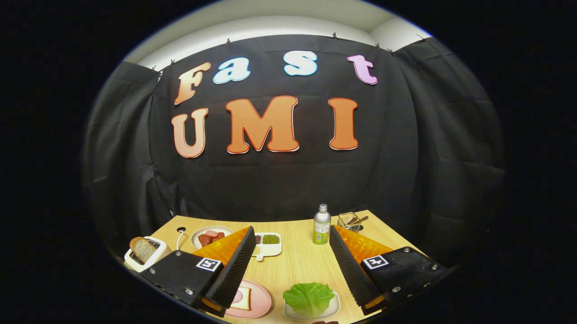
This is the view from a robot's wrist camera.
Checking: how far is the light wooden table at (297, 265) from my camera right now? Approximately 0.38 metres
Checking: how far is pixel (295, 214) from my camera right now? Approximately 0.78 metres
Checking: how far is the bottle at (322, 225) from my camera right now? Approximately 0.45 metres
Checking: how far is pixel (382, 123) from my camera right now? Approximately 0.68 metres
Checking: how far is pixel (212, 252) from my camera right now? Approximately 0.08 metres
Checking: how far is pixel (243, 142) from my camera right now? Approximately 0.69 metres
